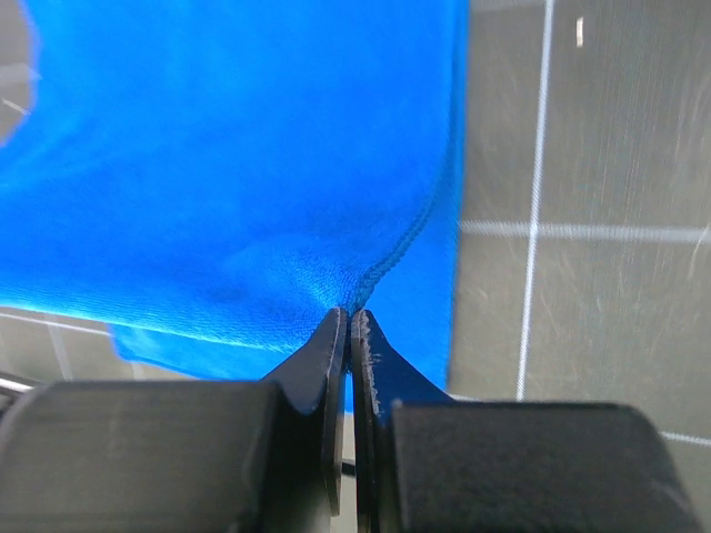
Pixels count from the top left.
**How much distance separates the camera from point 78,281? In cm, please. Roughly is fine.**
22 cm

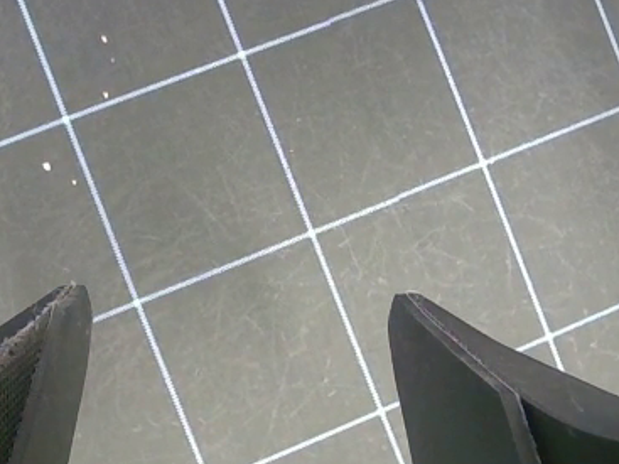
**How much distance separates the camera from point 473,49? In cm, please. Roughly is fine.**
40 cm

